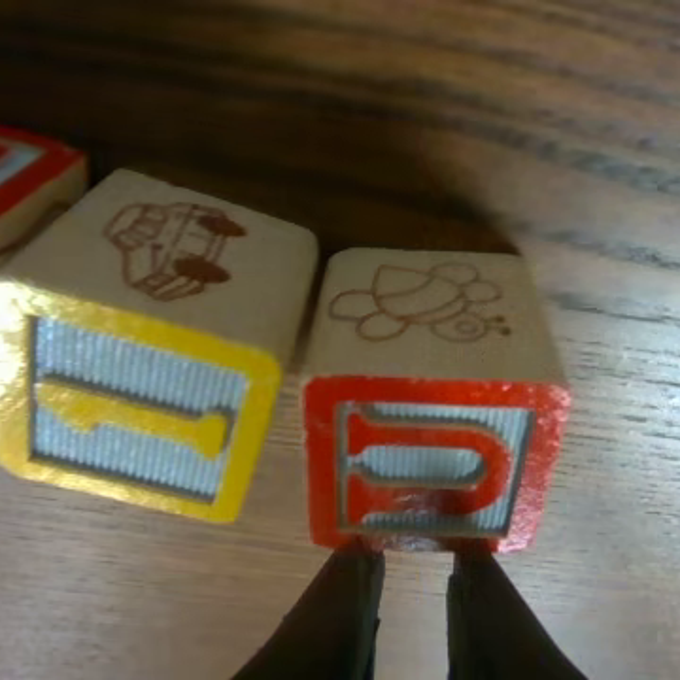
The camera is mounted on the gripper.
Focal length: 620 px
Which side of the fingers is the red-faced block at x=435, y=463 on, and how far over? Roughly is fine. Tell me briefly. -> 3 mm right, approximately.
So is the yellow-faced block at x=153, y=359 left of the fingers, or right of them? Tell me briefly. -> From what I can see, left.
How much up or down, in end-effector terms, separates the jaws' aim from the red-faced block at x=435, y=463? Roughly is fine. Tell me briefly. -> That's 26 mm up, gripper frame.
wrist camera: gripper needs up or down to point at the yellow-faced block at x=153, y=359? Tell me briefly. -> The answer is up.
